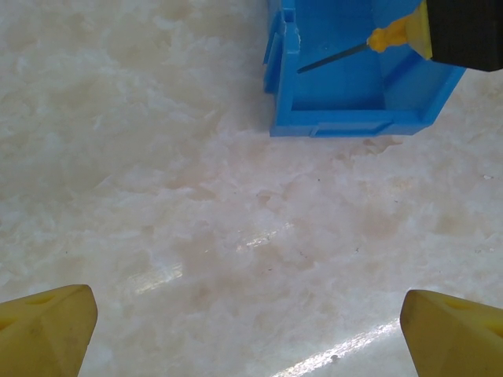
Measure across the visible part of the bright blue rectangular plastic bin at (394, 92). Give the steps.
True size ~ 16.8 cm
Edges: (266, 68), (464, 68)
Size in pixels = 464 - 266 = 198 px
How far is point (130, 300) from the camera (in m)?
0.298
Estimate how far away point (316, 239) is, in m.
0.322
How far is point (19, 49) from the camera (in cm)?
33.2
